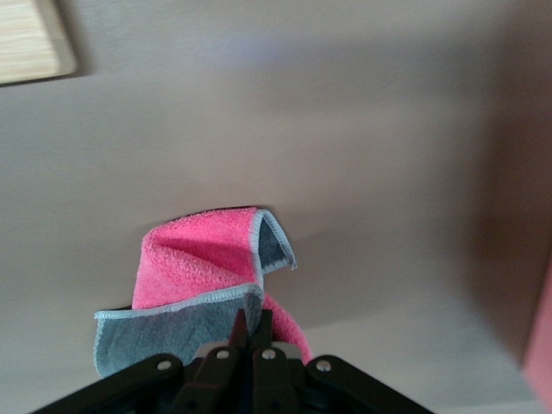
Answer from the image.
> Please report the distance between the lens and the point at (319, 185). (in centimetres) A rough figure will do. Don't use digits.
Twenty centimetres
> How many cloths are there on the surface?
One cloth
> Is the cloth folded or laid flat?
Folded over
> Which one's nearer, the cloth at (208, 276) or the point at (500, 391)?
The cloth at (208, 276)
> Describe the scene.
A pink and grey-blue cloth lies folded on a smooth grey surface, with a black gripper at the bottom edge of the view. The corner of a pale wooden object shows at the top left. A pink shape and its reddish reflection or shadow appear along the right side.
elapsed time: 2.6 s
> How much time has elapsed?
The elapsed time is 2.6 s.
